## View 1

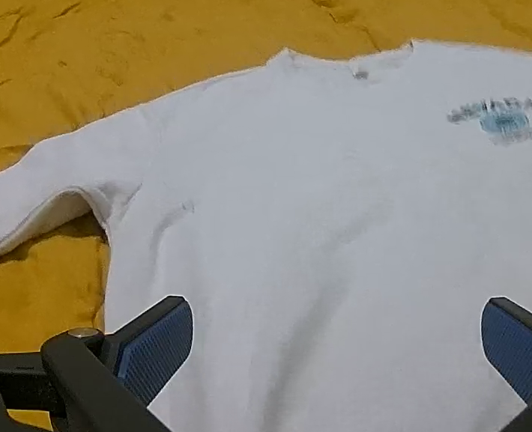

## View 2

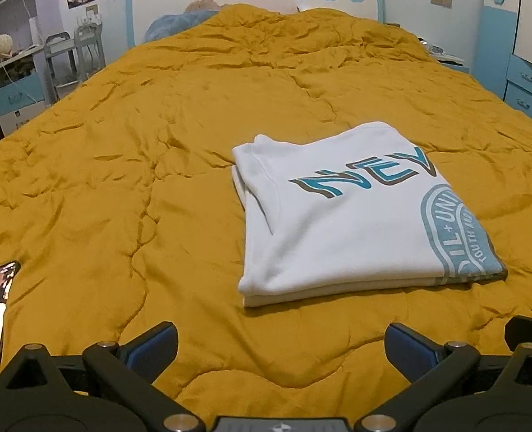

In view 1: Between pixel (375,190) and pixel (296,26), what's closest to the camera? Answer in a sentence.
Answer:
Pixel (375,190) sits closer.
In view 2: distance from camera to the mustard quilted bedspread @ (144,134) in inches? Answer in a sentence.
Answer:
The mustard quilted bedspread @ (144,134) sits about 24.1 inches away.
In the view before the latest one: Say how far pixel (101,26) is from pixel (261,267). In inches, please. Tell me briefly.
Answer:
Close to 28.6 inches.
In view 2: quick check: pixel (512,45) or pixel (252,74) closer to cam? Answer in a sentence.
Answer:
That's pixel (252,74).
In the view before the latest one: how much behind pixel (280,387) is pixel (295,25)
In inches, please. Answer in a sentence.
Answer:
I'd say 20.7 inches.
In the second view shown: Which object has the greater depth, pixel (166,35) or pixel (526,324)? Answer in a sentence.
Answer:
Pixel (166,35), it's more distant.
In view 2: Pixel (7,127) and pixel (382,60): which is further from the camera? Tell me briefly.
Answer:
Pixel (7,127), I'd say.
